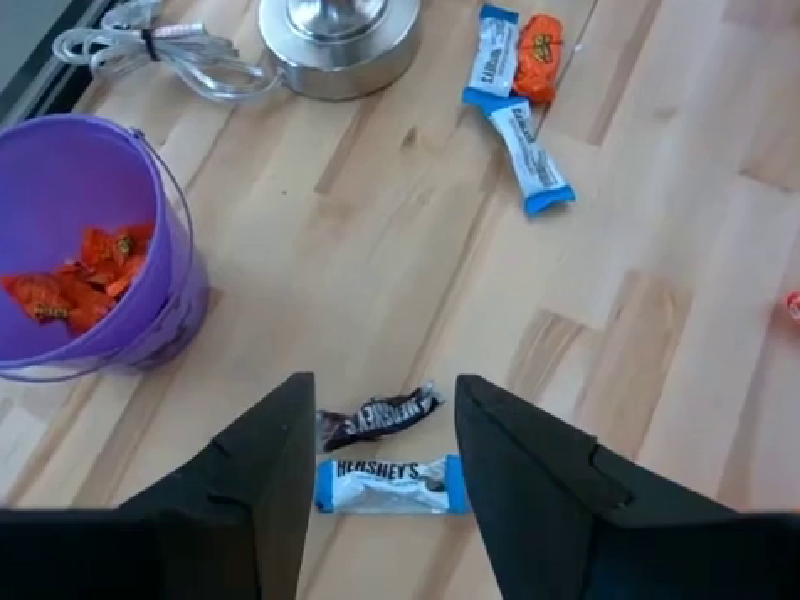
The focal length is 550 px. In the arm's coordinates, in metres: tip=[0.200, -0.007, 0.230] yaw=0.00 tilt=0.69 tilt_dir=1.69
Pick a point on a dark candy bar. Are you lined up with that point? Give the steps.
Dark candy bar: pixel (380, 412)
Spot straight below the gripper: (392, 461)
Offset right in the image: about -0.006 m
Offset up in the image: about 0.028 m
Image right, in the arm's axes = (cos(yaw), sin(yaw)) = (cos(0.00), sin(0.00)) = (1.000, 0.000)
Image up, in the arm's axes = (-sin(yaw), cos(yaw)) = (0.000, 1.000)
Move = offset right * image right + offset up * image up = -0.006 * (1.000, 0.000) + 0.028 * (0.000, 1.000) = (-0.006, 0.028) m
Goal = tip + move = (0.200, -0.007) + (-0.006, 0.028) = (0.194, 0.021) m
Length of the move = sqrt((-0.006)^2 + 0.028^2) = 0.029 m
Lined up (within 0.02 m)? 0.029 >= 0.02, so no
